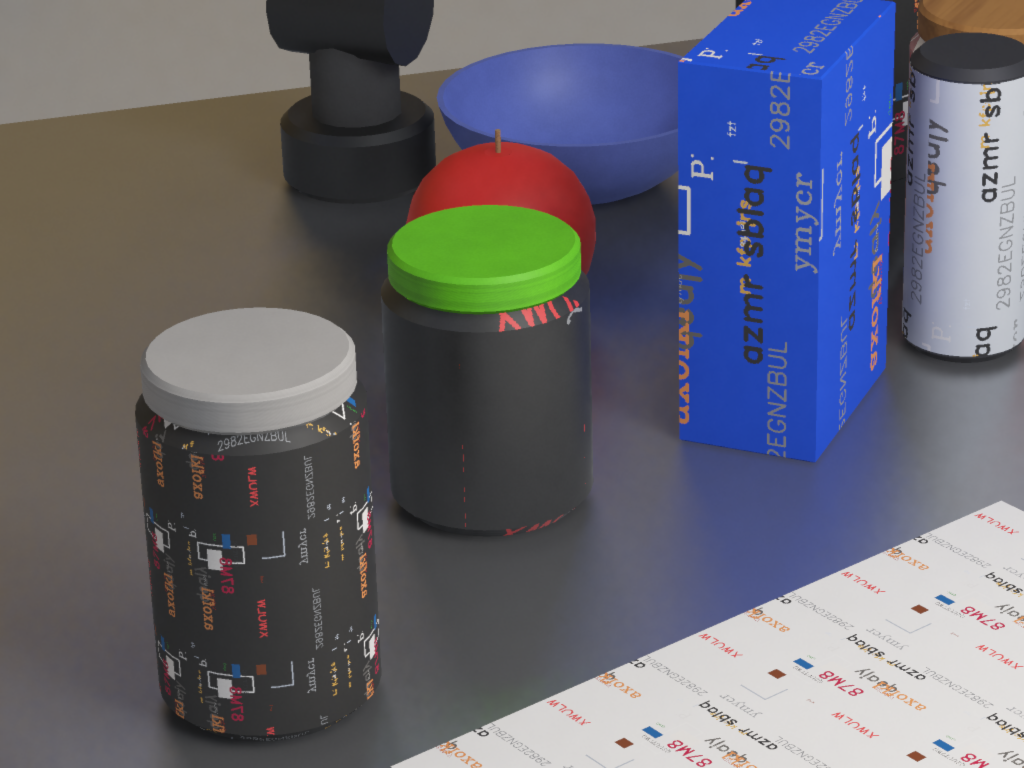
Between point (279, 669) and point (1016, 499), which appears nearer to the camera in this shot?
point (279, 669)

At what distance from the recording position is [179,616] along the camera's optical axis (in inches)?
42.85

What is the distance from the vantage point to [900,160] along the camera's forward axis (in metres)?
1.543

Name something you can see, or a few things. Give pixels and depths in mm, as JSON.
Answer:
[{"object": "bowl", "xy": [575, 111], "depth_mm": 1597}]

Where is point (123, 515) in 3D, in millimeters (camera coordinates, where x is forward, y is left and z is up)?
(1258, 154, -52)

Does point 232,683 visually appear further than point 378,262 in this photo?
No

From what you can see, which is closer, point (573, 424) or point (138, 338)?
point (573, 424)

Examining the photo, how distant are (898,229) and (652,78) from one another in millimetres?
168

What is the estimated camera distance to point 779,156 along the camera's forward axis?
123.0 centimetres

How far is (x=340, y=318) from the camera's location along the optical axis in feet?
4.660

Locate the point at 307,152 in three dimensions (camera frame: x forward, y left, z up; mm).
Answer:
(1532, 99, 112)

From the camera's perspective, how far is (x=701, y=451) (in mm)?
1294

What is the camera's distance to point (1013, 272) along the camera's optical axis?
1346mm

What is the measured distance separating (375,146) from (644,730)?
19.44 inches

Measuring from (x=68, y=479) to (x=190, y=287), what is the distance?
19.1 centimetres

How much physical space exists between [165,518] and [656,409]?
313mm

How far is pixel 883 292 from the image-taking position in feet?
4.384

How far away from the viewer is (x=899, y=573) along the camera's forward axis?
119.9cm
